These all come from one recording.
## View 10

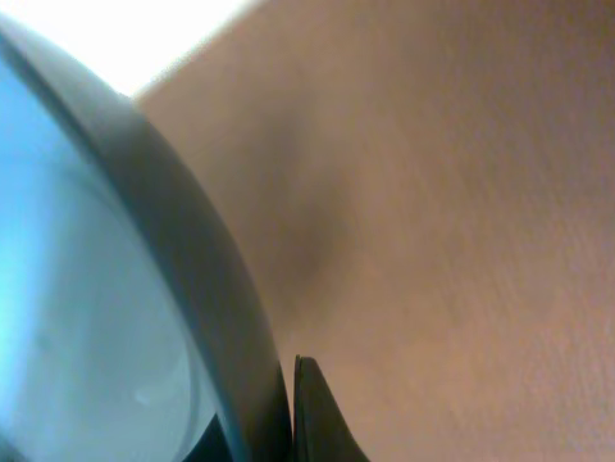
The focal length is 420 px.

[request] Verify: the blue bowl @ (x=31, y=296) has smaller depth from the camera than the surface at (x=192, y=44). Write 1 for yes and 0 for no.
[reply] 1
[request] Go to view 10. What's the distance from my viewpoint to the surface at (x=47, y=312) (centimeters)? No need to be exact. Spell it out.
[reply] Thirteen centimetres
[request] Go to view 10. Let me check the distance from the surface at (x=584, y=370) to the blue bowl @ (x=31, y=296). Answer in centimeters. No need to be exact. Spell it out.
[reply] Twenty-four centimetres
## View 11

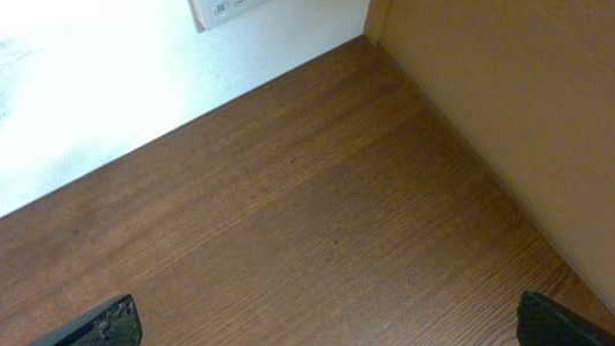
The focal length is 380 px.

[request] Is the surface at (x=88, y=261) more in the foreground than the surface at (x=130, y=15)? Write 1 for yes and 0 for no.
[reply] 0
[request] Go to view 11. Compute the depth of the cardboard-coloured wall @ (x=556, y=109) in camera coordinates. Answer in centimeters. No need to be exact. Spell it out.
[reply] Thirty-seven centimetres
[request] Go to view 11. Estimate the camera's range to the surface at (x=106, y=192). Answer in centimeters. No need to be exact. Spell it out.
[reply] Forty-four centimetres
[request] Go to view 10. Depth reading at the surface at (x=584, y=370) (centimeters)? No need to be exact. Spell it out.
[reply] Twenty-one centimetres
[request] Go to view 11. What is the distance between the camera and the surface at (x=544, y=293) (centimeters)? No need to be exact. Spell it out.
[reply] Forty-one centimetres
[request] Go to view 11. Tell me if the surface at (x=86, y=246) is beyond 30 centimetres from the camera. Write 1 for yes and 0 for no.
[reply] 1
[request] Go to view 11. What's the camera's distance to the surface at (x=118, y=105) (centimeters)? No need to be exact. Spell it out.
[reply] Thirty-nine centimetres
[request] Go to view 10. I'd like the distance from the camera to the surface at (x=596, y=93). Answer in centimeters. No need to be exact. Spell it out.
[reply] Twenty-four centimetres
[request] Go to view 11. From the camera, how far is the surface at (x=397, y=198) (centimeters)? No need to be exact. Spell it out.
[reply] Forty-five centimetres
